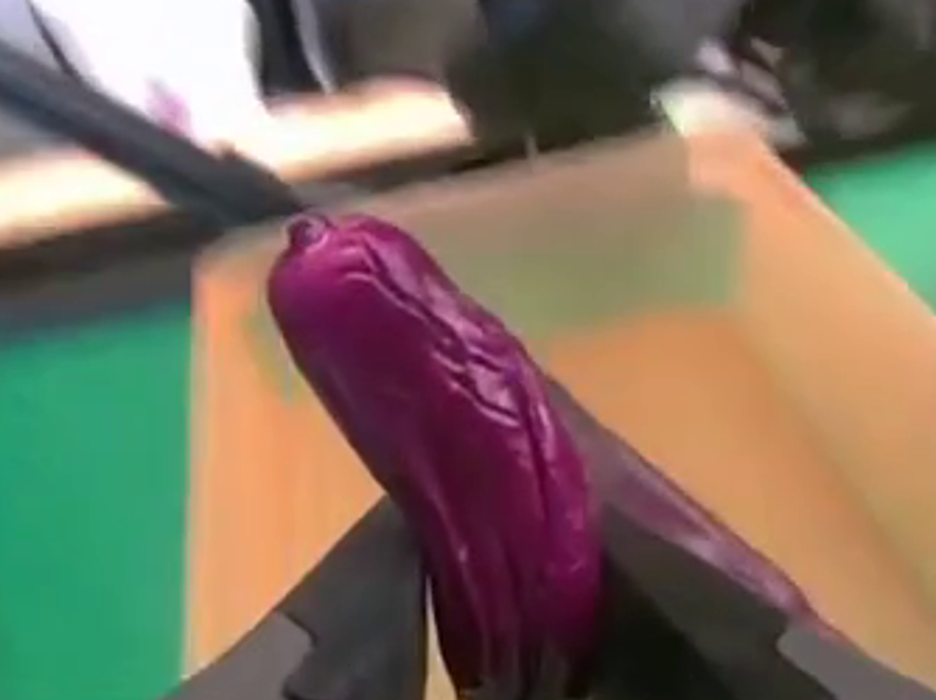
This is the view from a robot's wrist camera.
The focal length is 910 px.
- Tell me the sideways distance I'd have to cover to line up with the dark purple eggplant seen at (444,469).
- left 8 millimetres
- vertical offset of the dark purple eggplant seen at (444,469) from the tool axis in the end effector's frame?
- up 17 millimetres
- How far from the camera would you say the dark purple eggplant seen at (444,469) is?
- 87 millimetres
